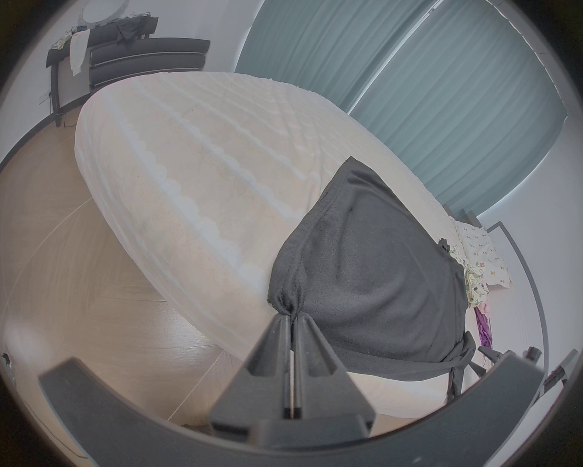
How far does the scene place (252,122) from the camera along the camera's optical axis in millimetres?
252

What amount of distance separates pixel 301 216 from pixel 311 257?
0.048m

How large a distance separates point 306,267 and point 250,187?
0.103m

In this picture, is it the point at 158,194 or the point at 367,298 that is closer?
the point at 158,194

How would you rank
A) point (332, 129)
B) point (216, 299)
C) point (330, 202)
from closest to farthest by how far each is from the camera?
point (216, 299) → point (330, 202) → point (332, 129)

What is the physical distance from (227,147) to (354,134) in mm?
646

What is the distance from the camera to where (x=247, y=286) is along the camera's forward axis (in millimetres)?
118

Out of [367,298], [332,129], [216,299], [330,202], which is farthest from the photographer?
[332,129]

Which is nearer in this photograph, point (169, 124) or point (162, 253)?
point (162, 253)

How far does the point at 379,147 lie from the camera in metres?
0.776

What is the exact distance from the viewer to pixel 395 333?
14.8cm

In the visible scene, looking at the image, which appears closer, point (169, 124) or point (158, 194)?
point (158, 194)

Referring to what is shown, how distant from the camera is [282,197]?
17.9 cm

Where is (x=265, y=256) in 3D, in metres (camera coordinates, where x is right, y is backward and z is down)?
(-0.021, -0.134, 0.020)

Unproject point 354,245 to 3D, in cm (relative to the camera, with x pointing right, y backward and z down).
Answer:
(7.9, -18.7, 1.5)

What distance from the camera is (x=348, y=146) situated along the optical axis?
0.432 m

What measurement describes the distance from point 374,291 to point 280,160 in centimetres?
21.3

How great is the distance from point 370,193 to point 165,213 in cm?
32.8

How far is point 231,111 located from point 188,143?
14.9 centimetres

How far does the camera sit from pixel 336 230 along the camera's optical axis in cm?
18.1

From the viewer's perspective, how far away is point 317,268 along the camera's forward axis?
14.3cm

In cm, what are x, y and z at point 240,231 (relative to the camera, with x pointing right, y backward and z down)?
(-4.4, -13.6, -0.2)

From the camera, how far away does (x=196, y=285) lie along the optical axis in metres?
0.119
